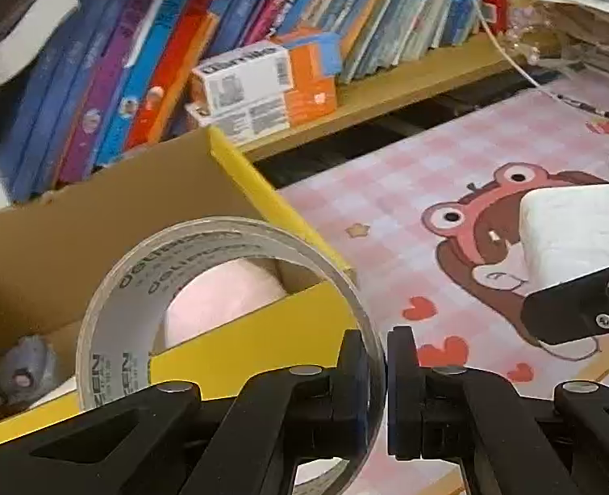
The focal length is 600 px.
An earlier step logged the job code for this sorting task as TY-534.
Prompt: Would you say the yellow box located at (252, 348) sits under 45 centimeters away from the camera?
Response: yes

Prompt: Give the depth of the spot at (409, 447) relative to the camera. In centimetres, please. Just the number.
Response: 10.2

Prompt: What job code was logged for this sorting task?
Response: TY-534

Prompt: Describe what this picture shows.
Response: A black gripper holds a roll of tape in front of an open yellow box, with a row of books on a wooden shelf and a pink checked surface with a cartoon character behind it.

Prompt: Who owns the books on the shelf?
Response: I can't tell from the photo who owns them.

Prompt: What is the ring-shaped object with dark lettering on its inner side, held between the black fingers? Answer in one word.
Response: Tape

